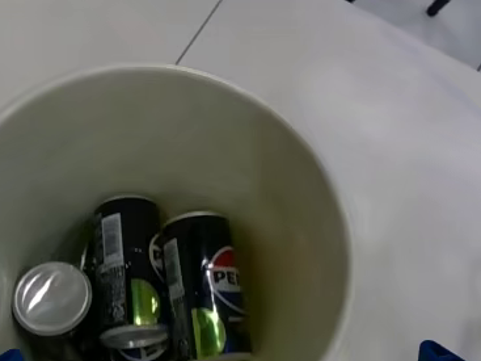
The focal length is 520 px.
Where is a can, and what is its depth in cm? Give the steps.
Position in the image: (209, 310)
Edges: (169, 297), (240, 285)
Size in pixels = √((240 − 169)² + (297 − 285)²) = 72 px
Actual size ≈ 4.6 cm
Depth = focal length × actual size ÷ size in pixels = 520 × 4.6 ÷ 72 = 33.2 cm
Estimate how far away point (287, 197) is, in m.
0.33
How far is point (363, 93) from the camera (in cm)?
63.2
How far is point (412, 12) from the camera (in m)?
1.96
